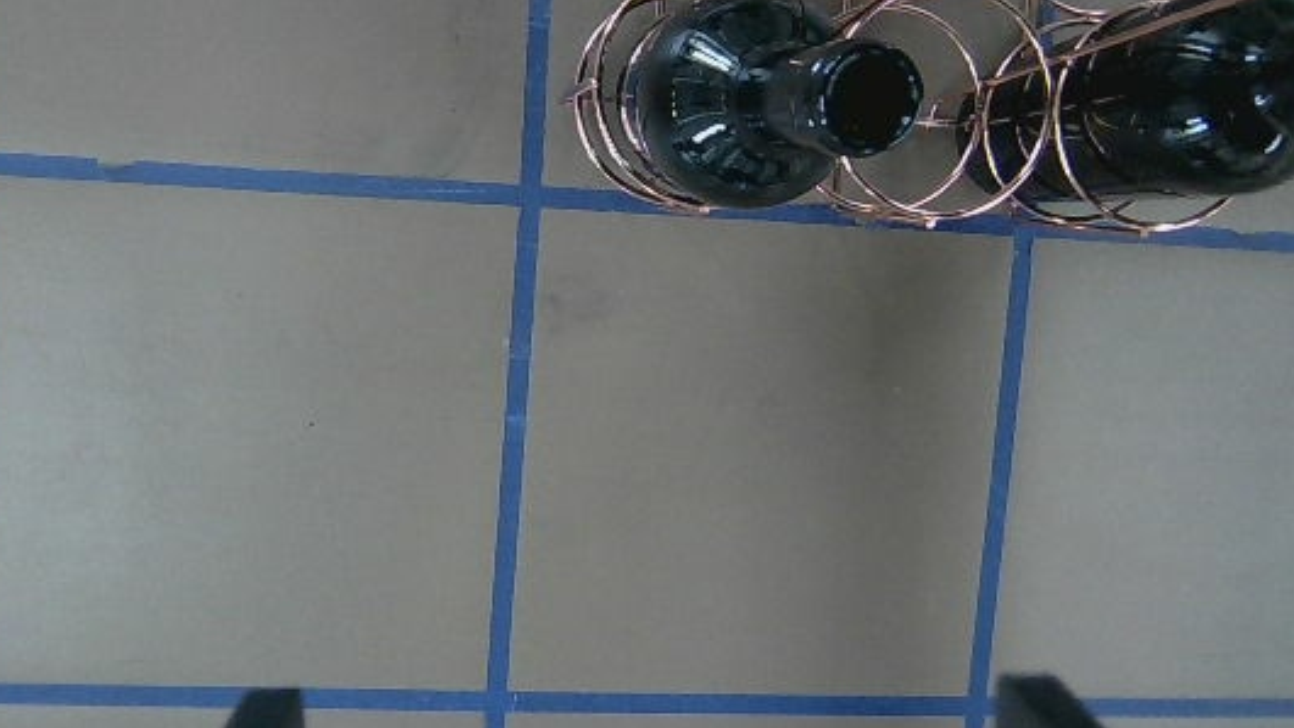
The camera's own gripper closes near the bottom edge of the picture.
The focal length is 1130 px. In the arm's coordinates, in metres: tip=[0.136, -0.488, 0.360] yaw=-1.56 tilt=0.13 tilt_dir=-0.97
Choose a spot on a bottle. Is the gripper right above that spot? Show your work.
Bottle: pixel (746, 96)
Spot straight below the gripper: (507, 396)
Error right in the image ≈ 0.062 m
Error up in the image ≈ 0.109 m
Image right, in the arm's axes = (cos(yaw), sin(yaw)) = (cos(-1.56), sin(-1.56)) = (0.011, -1.000)
Image up, in the arm's axes = (-sin(yaw), cos(yaw)) = (1.000, 0.011)
Move = error right × image right + error up × image up = 0.062 × (0.011, -1.000) + 0.109 × (1.000, 0.011) = (0.110, -0.061) m
Target = tip + move = (0.136, -0.488) + (0.110, -0.061) = (0.246, -0.549) m
Distance to move = √(0.110² + (-0.061)²) = 0.126 m
Lined up (within 0.02 m)? 0.126 ≥ 0.02, so no
